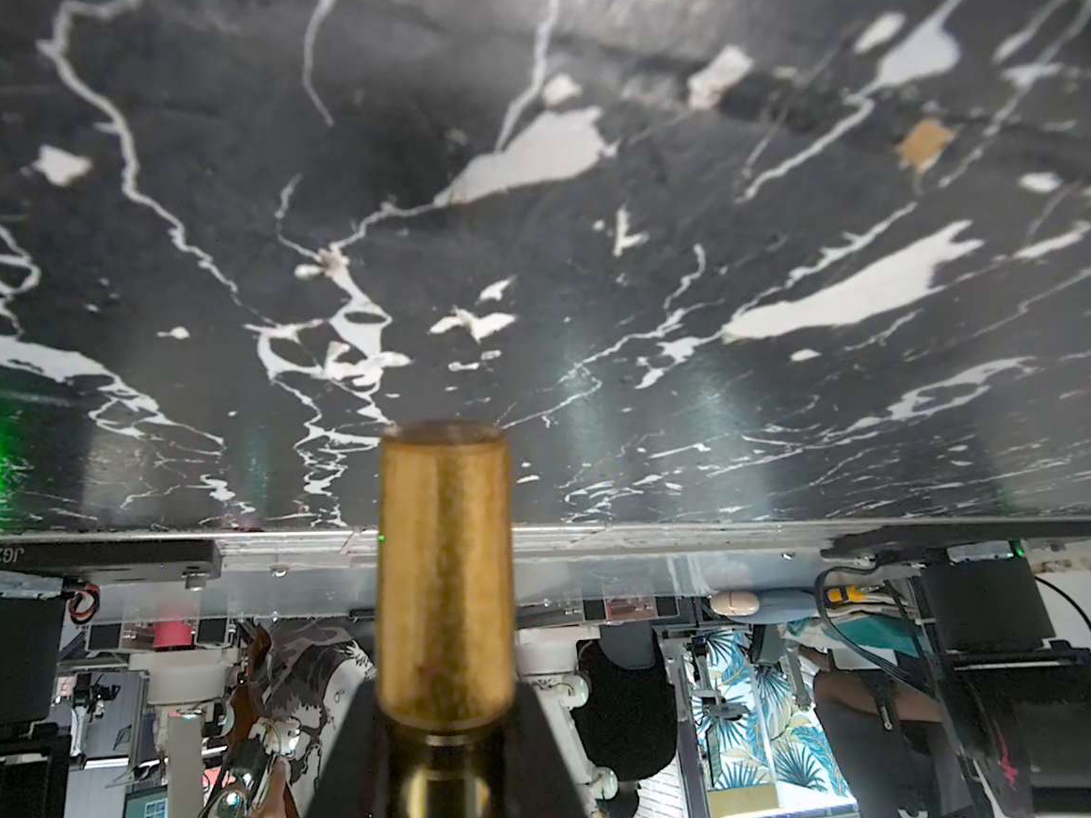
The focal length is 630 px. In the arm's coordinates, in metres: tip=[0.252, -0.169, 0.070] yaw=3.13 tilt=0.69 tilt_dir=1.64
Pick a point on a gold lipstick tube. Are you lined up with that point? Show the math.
Gold lipstick tube: pixel (444, 583)
Going straight down, the gripper lands at: (434, 337)
Gap right in the picture: about 0.000 m
Gap up in the picture: about 0.029 m, after correcting for the viewing angle (in raw pixels, the point is below the landing spot)
Picture right, in the arm's axes = (cos(yaw), sin(yaw)) = (cos(3.13), sin(3.13)) = (-1.000, 0.012)
Picture up, in the arm's axes = (-sin(yaw), cos(yaw)) = (-0.012, -1.000)
Move = gap right * picture right + gap up * picture up = 0.000 * (-1.000, 0.012) + 0.029 * (-0.012, -1.000) = (0.000, -0.029) m
New position = tip + move = (0.252, -0.169) + (0.000, -0.029) = (0.252, -0.198) m
Distance to move = sqrt(0.000^2 + (-0.029)^2) = 0.029 m
Lined up (within 0.02 m)? 0.029 >= 0.02, so no
